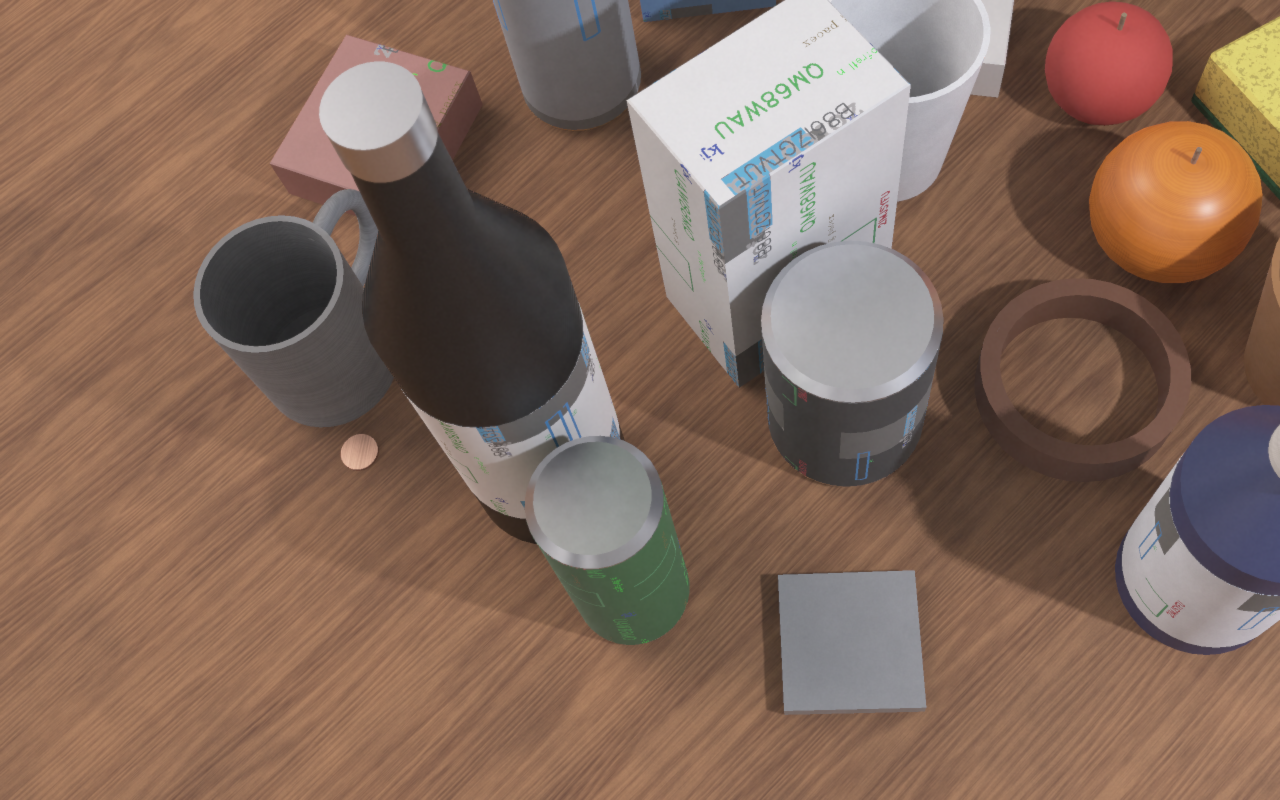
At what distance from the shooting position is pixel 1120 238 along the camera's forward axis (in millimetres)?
624

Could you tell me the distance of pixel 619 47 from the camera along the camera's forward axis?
0.687 meters

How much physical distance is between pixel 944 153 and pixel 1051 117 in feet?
0.251

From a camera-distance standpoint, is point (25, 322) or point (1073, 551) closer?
point (1073, 551)

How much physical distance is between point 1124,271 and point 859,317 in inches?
7.50

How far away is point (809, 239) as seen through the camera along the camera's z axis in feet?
1.891

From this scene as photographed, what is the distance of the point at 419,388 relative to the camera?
48.1 centimetres

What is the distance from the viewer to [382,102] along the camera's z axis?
0.382m

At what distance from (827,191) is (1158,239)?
0.557ft

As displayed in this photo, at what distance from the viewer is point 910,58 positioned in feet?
2.212

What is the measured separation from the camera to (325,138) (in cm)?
71.2

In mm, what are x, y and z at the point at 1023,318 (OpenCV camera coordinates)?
(182, -39, 641)

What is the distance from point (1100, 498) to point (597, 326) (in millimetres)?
256

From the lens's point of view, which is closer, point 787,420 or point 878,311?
point 878,311

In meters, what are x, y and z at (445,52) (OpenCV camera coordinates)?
(-0.110, -0.197, 0.765)

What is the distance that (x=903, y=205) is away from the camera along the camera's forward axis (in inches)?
27.28

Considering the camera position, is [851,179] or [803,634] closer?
[851,179]

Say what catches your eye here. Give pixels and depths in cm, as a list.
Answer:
- mug [283, 299]: 68.4 cm
- bottle [464, 298]: 44.6 cm
